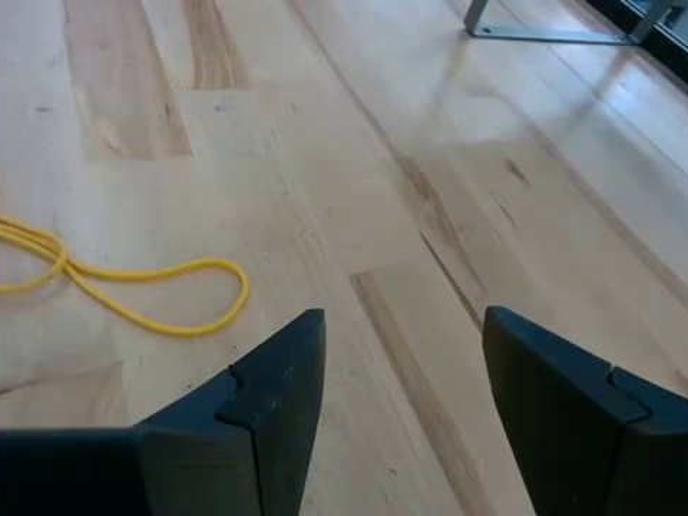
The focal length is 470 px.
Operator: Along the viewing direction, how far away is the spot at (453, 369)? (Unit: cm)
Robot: 18.8
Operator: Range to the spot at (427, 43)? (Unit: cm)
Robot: 33.6
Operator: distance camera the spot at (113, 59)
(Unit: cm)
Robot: 24.6
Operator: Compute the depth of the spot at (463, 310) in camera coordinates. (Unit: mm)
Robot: 203
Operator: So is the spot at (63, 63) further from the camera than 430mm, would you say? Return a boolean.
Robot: False
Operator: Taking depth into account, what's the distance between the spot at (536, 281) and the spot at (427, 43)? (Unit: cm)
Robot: 20.6
